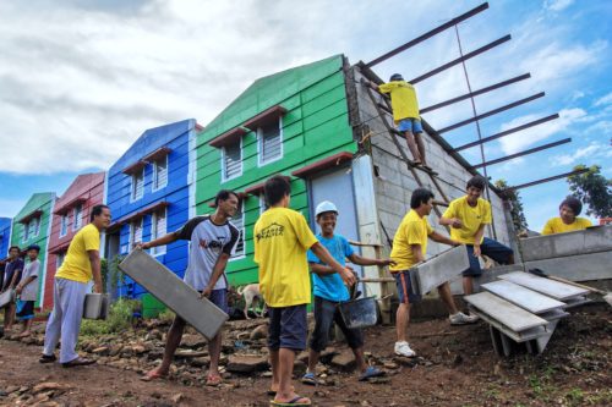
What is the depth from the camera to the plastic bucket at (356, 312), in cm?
362.7
